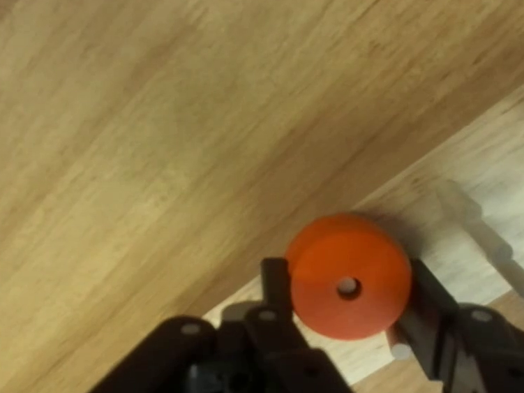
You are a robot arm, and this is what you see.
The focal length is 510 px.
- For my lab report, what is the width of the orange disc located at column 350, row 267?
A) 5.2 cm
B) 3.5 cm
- B)
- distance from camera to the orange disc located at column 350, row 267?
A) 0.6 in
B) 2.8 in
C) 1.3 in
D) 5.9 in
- D)
